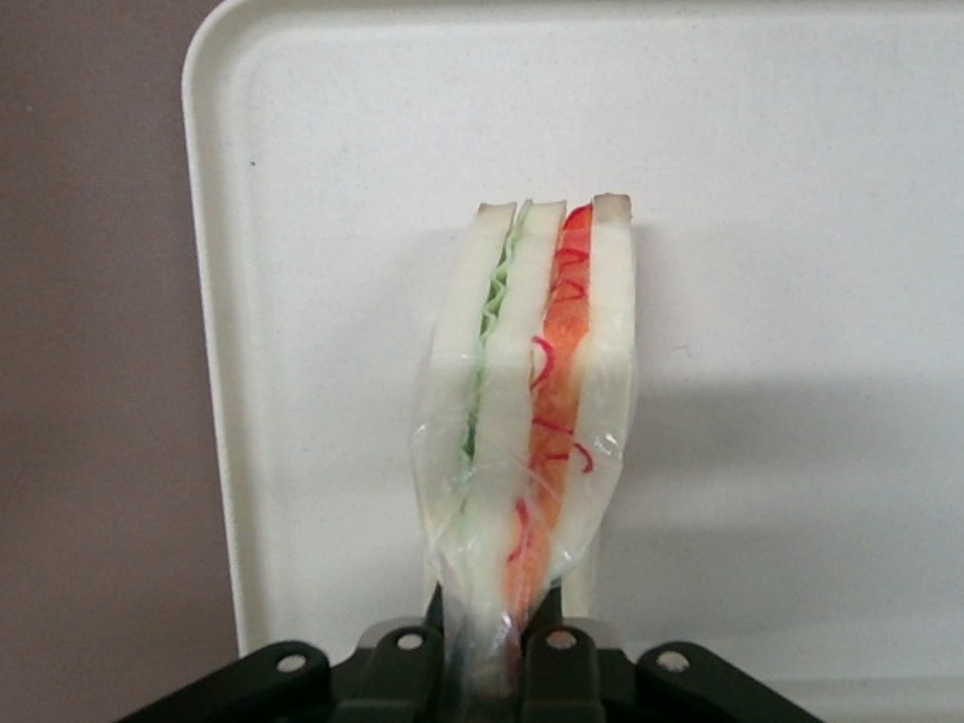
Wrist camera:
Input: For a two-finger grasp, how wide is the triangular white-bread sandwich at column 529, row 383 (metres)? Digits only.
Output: 0.044
